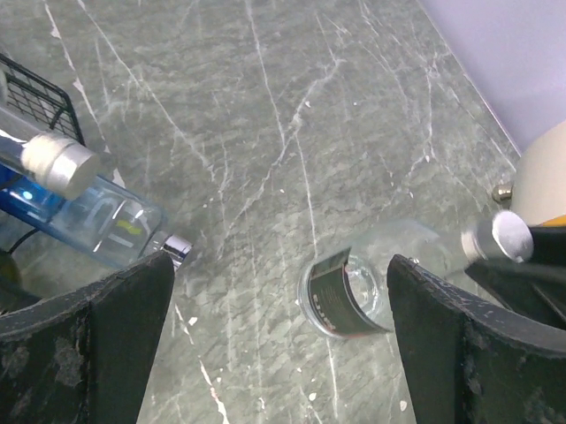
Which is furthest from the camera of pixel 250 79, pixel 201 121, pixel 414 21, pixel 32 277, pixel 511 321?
pixel 414 21

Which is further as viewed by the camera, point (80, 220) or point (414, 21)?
point (414, 21)

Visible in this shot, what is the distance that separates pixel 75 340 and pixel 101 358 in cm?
1.4

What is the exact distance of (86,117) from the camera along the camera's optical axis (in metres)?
0.413

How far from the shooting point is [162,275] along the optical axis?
0.137 metres

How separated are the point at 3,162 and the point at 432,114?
1.841ft

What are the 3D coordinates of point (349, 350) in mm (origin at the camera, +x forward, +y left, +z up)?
(411, -73, -150)

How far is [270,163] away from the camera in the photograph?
466 mm

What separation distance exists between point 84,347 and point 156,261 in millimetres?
48

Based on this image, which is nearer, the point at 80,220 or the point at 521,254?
the point at 521,254

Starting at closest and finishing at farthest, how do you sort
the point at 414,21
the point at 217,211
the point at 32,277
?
the point at 32,277 < the point at 217,211 < the point at 414,21

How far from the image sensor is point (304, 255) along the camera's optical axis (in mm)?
436

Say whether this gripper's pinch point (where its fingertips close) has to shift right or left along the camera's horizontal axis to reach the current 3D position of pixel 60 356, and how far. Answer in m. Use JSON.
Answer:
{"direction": "left", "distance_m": 0.043}

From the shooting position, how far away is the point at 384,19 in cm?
64.5

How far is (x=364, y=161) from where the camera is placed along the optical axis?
51.6 centimetres

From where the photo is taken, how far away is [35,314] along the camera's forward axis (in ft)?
0.279

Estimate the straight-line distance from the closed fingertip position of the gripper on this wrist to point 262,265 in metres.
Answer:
0.270

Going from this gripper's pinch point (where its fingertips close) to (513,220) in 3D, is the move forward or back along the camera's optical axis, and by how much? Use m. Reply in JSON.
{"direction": "forward", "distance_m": 0.077}

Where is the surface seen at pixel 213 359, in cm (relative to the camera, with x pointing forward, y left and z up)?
(36.5, 6.6, -14.1)

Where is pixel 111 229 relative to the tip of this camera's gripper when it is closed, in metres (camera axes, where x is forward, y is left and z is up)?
(0.164, 0.137, 0.004)

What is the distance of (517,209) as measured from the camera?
0.461m

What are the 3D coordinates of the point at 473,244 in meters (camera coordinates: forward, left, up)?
(0.230, -0.117, -0.020)

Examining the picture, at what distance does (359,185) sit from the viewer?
0.498 meters

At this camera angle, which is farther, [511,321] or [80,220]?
[80,220]

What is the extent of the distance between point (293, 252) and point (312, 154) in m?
0.136

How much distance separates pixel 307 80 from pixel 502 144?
1.168 ft

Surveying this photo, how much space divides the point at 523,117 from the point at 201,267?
2.026 ft
